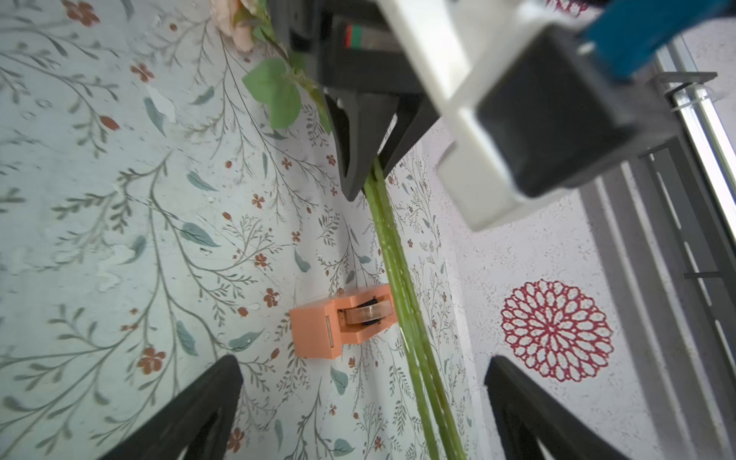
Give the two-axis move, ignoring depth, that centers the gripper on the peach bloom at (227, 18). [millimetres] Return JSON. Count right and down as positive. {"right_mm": -157, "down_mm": -153}
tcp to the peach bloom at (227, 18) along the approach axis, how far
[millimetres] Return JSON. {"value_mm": 288}
